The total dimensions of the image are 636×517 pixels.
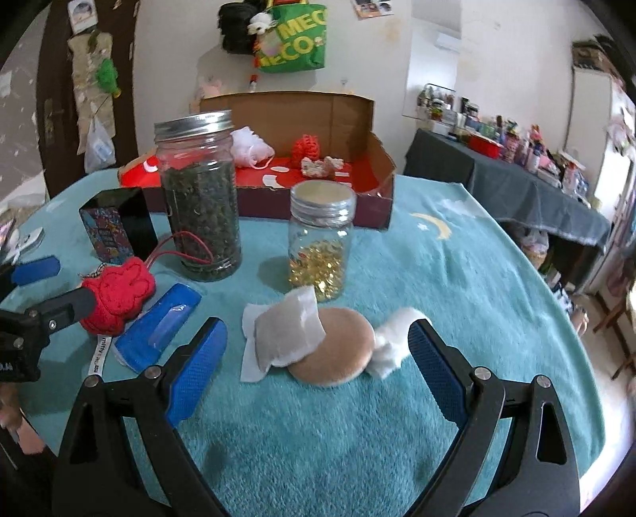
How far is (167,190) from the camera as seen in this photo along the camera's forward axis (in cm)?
14.0

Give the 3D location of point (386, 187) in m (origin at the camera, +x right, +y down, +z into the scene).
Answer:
(0.070, -0.065, 0.229)

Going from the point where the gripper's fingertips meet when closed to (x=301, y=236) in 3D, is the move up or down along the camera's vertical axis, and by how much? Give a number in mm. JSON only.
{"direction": "up", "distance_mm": 47}

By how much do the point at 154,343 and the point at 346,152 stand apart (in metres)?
0.450

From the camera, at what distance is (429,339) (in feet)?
0.293

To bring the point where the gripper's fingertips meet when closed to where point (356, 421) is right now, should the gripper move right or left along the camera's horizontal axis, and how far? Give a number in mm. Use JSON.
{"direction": "right", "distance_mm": 20}

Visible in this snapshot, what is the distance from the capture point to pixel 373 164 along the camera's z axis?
34.6 centimetres

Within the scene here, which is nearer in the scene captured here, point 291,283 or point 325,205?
point 325,205

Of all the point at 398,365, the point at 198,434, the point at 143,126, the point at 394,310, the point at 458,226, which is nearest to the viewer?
the point at 198,434

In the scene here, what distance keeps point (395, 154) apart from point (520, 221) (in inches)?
31.31

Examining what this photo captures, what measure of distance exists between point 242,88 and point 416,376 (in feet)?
4.822

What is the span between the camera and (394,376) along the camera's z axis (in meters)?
0.128

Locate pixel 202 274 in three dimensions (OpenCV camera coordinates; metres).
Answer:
(-0.091, 0.016, 0.182)

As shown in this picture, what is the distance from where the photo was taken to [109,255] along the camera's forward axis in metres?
0.184

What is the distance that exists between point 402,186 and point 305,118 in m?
0.224

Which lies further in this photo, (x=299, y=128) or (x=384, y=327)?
(x=299, y=128)

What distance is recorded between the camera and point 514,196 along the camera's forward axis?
0.639 m

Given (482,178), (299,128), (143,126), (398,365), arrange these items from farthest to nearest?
(143,126) > (482,178) > (299,128) > (398,365)

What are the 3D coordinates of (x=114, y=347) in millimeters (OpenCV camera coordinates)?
(-124, 58, 104)

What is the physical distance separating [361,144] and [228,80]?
3.762 feet

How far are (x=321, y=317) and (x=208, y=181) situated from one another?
0.368ft

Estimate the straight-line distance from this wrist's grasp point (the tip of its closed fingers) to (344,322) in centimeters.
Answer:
1.7

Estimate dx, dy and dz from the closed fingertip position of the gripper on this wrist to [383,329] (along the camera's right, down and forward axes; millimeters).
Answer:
(40, 9, 10)

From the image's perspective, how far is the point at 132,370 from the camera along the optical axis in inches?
4.36

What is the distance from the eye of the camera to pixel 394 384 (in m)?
0.124

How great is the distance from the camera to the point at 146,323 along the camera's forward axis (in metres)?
0.125

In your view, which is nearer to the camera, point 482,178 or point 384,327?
point 384,327
